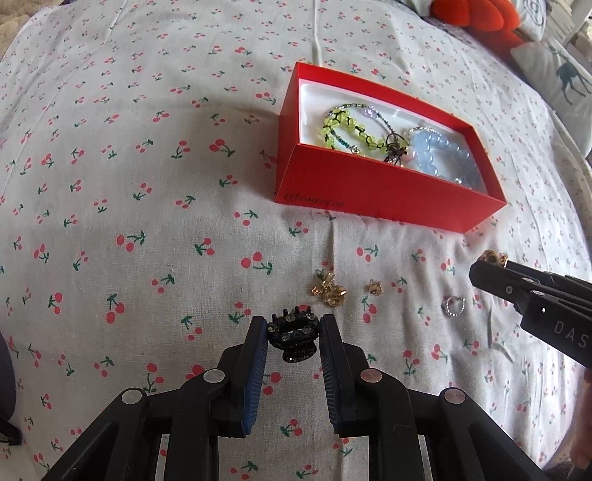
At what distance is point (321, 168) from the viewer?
0.150m

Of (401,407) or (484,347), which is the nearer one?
(401,407)

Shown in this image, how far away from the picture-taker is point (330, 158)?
14.2 centimetres

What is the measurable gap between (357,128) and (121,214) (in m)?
0.173

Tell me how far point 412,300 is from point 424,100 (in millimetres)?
250

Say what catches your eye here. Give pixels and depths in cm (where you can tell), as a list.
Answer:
- small gold stud (374, 286): 17.7 cm
- small silver ring (454, 306)

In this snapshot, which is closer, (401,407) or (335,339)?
(401,407)

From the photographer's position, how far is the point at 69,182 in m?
0.149

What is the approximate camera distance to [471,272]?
161 millimetres

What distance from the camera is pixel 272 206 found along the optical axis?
179mm

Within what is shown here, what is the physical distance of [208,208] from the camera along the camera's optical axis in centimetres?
16.5

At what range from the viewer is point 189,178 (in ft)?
0.556

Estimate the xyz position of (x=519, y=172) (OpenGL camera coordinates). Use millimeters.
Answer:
(329, 113, -290)

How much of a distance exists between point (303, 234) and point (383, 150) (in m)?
0.082

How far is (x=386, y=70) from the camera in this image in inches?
10.82

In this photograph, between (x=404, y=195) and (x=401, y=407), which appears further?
(x=404, y=195)

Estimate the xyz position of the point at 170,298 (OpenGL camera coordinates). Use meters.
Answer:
(-0.073, -0.028, -0.143)

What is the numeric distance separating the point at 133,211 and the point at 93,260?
0.137ft
